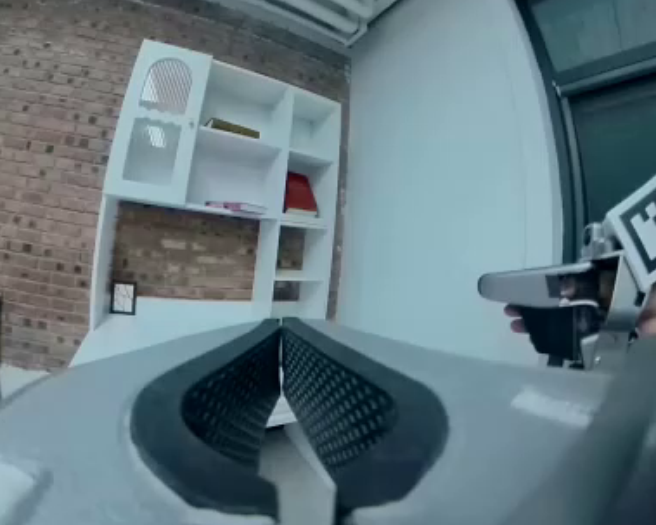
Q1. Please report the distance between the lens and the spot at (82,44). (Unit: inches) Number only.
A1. 25.1

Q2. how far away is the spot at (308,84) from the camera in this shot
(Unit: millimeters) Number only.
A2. 1419

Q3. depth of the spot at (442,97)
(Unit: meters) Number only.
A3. 1.088

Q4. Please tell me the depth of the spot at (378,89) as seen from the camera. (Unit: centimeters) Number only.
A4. 141.1

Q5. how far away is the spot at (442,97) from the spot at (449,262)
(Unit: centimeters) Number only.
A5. 79.0

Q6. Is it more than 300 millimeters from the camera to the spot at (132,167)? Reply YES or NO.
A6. YES

